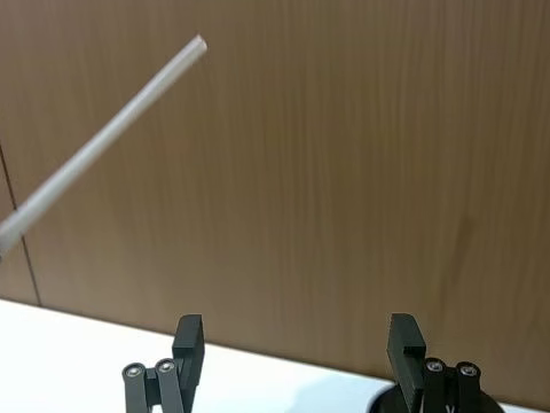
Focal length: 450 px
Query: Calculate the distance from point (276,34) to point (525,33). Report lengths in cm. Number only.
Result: 19.6
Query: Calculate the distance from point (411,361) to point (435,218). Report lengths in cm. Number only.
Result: 27.1
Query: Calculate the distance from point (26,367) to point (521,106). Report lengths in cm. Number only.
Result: 58.2
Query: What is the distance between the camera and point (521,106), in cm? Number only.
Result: 34.6
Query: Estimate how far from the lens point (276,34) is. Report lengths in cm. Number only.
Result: 40.6
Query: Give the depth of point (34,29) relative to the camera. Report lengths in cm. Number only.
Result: 50.8
